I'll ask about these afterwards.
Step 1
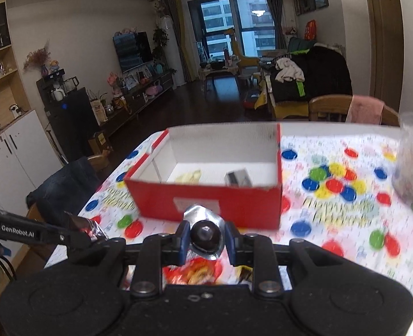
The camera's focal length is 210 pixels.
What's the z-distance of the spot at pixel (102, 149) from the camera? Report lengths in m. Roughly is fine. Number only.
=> 2.4
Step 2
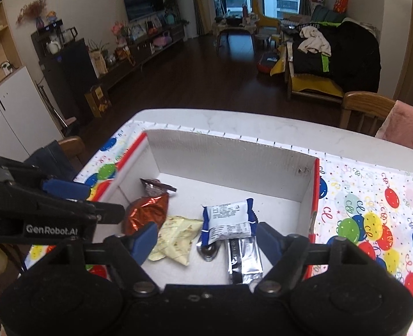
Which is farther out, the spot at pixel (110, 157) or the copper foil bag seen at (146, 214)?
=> spot at pixel (110, 157)
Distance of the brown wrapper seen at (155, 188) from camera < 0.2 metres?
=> no
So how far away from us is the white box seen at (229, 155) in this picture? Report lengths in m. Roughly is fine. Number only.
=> 0.3
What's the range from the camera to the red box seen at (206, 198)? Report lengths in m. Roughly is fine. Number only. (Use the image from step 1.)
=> 0.3
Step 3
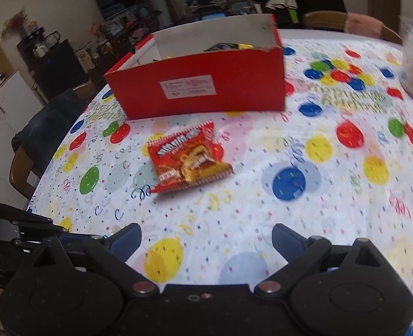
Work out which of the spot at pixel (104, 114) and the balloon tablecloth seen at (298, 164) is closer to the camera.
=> balloon tablecloth seen at (298, 164)
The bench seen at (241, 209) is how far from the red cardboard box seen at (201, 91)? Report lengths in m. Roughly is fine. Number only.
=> 0.2
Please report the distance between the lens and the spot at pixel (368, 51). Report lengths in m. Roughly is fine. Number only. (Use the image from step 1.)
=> 1.4
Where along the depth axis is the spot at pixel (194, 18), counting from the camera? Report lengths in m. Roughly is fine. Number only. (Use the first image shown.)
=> 4.2
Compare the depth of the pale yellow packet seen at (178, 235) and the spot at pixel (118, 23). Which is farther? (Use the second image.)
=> spot at pixel (118, 23)
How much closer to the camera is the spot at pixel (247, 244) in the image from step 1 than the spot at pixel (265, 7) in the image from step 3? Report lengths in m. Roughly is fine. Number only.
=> 1.3
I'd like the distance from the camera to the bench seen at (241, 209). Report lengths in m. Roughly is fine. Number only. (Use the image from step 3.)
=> 0.2
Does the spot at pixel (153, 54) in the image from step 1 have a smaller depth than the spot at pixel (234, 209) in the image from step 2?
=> no
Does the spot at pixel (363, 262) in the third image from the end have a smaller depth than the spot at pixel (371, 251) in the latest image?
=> no
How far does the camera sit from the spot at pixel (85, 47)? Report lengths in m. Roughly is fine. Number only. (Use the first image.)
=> 2.4
